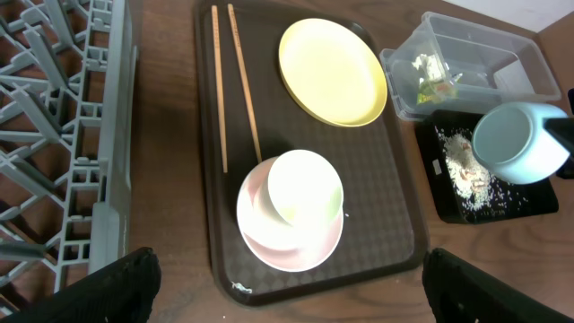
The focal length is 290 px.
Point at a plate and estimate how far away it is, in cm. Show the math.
Pixel: (332, 70)
Edges: (287, 29), (376, 118)
Size in the image = √((376 − 287)² + (118 − 29)²) = 126 px
Real size ≈ 18.5 cm
Distance from the camera = focal length × real size ÷ size in the image = 290 × 18.5 ÷ 126 = 42.6 cm
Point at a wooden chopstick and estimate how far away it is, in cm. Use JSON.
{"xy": [238, 52], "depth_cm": 39.0}
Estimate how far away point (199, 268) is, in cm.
29.4
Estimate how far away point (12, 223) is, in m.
0.242
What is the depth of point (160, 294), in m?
0.273
